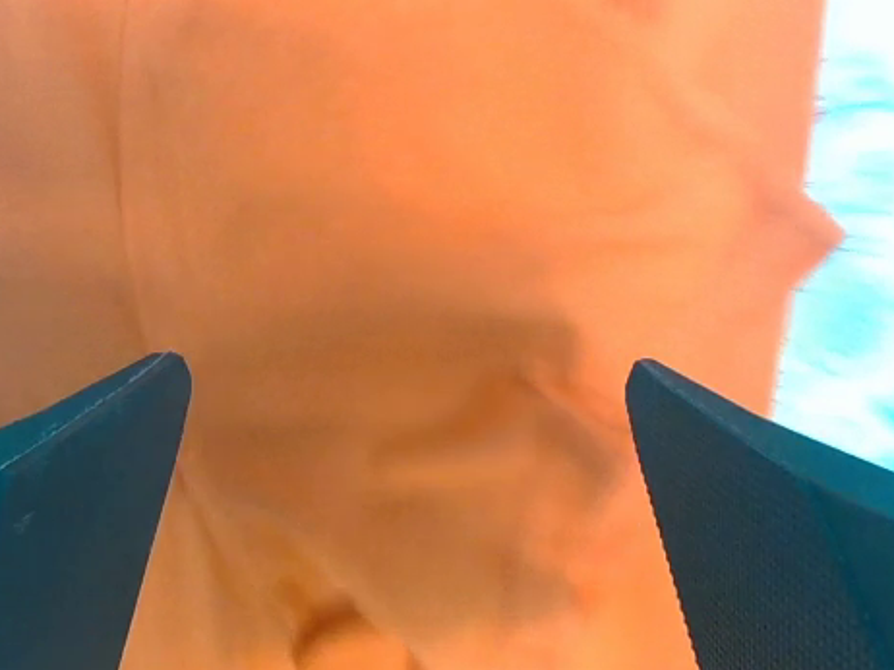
Determine the axial distance between the fingertips and the orange cloth at 405,119. 6.3 cm
